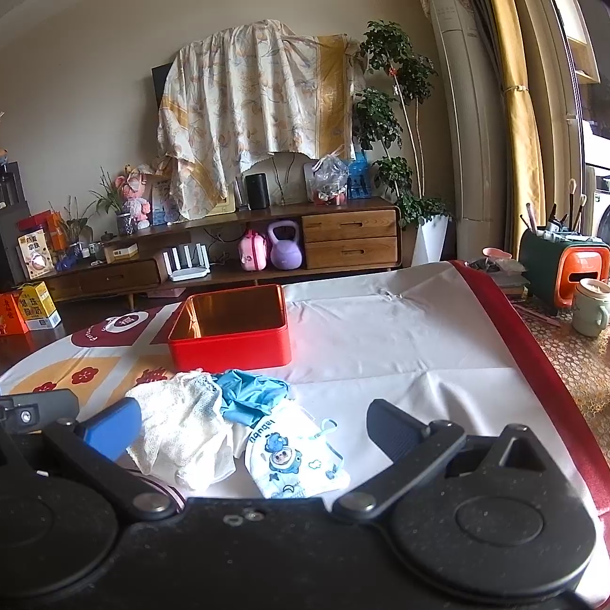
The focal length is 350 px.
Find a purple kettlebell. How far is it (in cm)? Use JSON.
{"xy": [285, 250], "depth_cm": 180.5}
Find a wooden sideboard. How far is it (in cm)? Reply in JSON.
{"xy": [355, 236], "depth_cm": 170.6}
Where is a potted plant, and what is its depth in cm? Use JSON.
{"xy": [386, 49], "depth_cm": 127.0}
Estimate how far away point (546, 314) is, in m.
0.483
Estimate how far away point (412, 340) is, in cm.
50.8
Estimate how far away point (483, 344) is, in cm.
44.7
